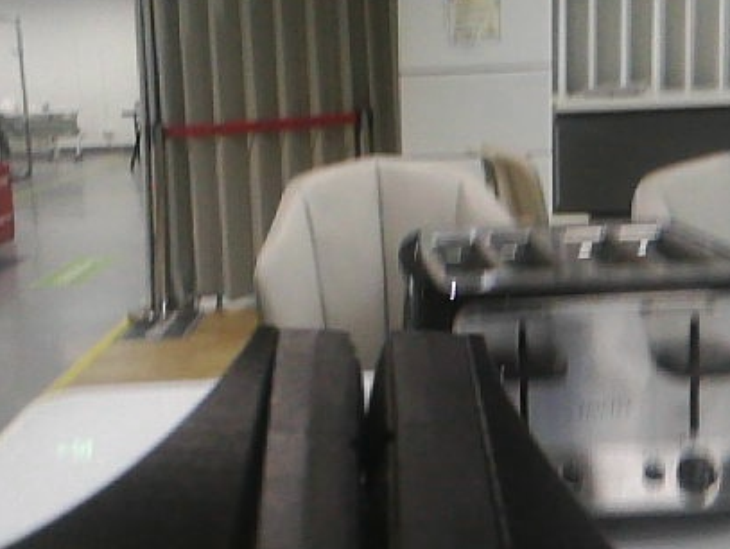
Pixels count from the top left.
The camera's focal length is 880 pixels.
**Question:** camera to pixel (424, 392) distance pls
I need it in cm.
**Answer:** 10.3

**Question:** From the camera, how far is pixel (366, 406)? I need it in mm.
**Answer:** 114

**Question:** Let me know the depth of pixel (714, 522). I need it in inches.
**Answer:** 24.3

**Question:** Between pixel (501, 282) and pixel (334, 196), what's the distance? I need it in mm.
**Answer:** 1019

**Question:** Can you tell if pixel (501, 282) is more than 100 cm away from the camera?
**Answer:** No

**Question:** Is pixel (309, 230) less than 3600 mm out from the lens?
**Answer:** Yes

